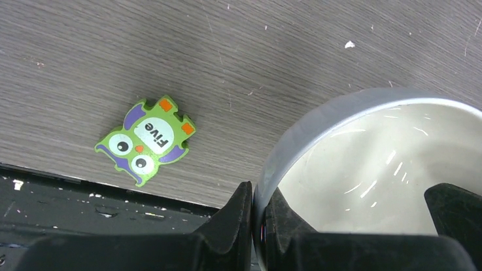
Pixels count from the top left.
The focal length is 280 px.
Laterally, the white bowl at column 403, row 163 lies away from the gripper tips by 8.7 cm right.
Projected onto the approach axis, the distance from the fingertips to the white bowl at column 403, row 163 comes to 2.3 cm.
